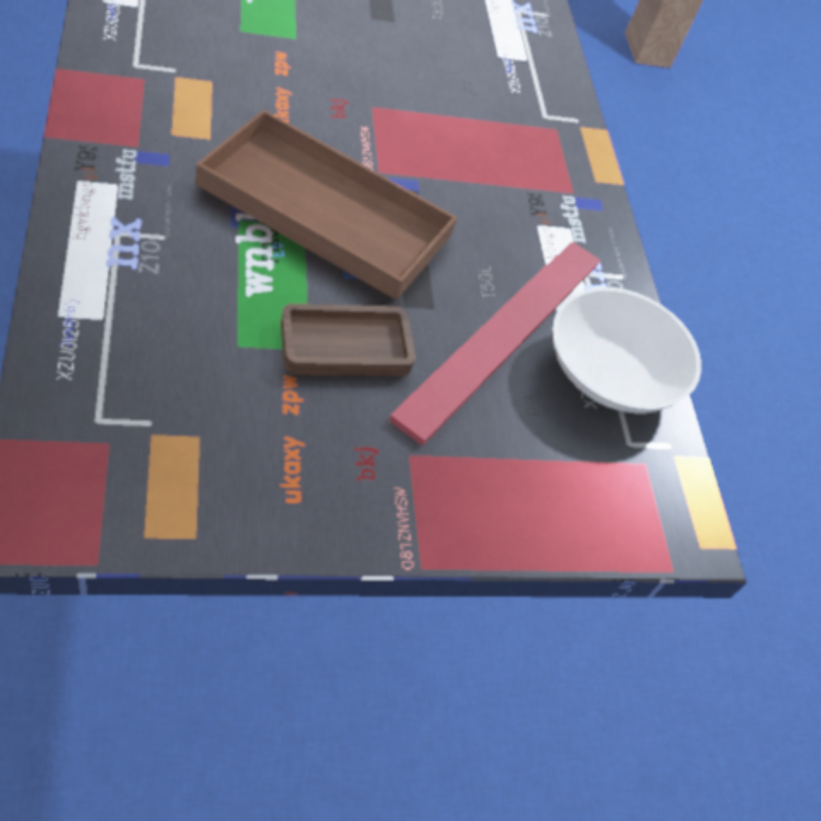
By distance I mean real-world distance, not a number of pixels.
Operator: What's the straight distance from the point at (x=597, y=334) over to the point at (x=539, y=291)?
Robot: approximately 2.4 in
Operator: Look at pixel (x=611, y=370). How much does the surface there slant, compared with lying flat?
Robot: approximately 0°
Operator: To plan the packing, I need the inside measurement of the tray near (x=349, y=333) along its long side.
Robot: approximately 3.5 in
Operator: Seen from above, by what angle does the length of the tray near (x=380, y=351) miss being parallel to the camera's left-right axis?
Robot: approximately 8°
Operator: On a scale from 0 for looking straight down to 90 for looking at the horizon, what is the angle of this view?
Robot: approximately 38°
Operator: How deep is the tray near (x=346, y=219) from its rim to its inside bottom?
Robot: approximately 0.8 in
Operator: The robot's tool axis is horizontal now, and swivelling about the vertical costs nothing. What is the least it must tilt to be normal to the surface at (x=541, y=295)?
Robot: approximately 90°
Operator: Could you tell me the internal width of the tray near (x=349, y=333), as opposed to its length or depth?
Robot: approximately 1.8 in
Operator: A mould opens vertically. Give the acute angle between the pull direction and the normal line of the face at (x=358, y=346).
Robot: approximately 0°
